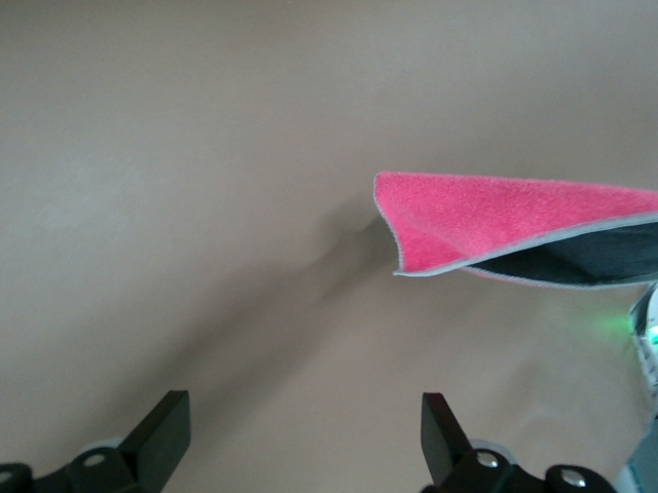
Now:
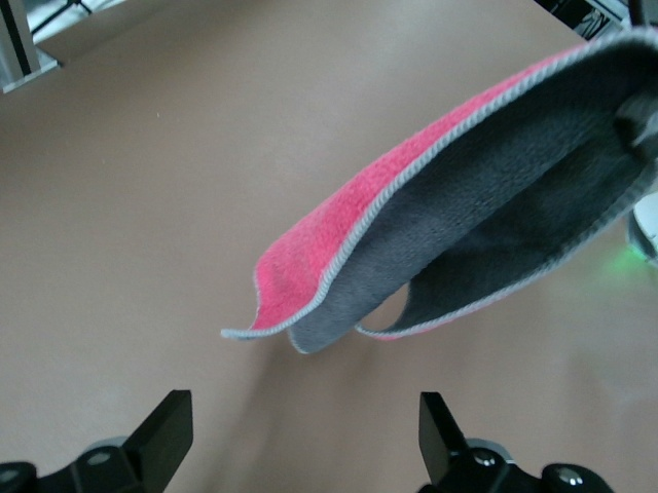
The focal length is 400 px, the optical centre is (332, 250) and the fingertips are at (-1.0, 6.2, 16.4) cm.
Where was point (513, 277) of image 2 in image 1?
[556, 281]
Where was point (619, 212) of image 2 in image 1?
[644, 280]
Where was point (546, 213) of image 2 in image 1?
[605, 258]
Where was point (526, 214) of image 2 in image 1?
[593, 251]
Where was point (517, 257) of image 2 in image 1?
[568, 272]
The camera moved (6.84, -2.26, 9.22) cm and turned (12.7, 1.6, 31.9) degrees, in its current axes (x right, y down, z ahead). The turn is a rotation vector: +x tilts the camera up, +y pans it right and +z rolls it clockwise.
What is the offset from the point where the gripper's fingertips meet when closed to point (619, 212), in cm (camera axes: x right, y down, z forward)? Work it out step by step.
Match in image 1: (644, 280)
Lens distortion: too large to triangulate
Depth ~ 18.0 cm
Right of the camera ~ 13.1 cm
Down from the camera ~ -1.8 cm
From the fingertips = (right, down, depth) - fingertips = (13.1, -1.8, 18.0) - (-1.0, 6.2, 16.4) = (14.1, -8.0, 1.6) cm
Would closing now pinch that exact spot? no
